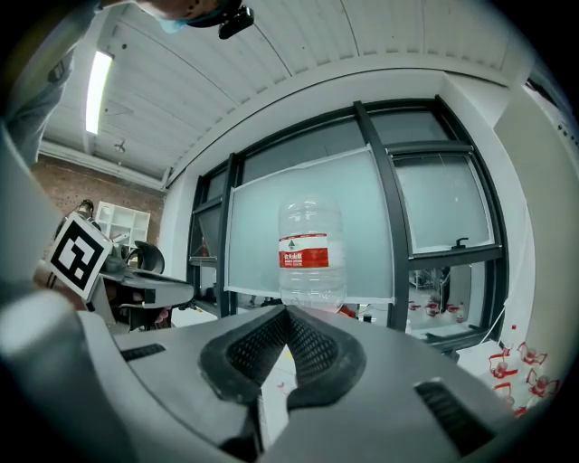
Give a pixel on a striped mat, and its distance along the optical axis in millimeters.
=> Not found.
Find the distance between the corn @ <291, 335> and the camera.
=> No corn in view.
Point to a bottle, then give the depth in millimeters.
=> <309, 256>, 381 millimeters
